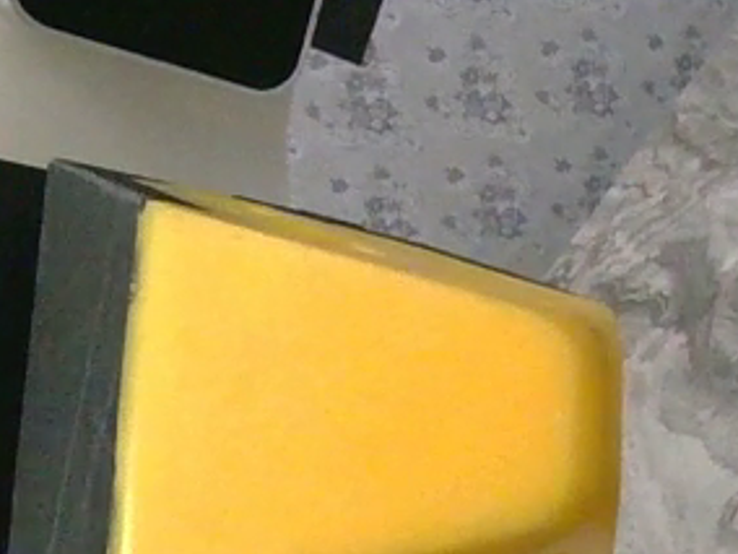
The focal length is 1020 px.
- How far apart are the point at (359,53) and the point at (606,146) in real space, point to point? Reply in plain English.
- They're about 65.3 cm apart.
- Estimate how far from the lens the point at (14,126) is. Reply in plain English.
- Looks like 14.1 cm.
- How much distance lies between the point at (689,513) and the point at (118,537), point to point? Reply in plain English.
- I'd say 41.6 cm.
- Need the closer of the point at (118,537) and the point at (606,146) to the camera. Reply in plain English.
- Should be the point at (118,537).
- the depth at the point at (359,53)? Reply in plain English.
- Roughly 16.3 cm from the viewpoint.
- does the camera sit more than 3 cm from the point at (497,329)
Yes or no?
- Yes
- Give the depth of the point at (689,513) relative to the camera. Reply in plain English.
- It's 44.8 cm away.
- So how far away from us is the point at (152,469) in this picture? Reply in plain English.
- 7.7 cm.
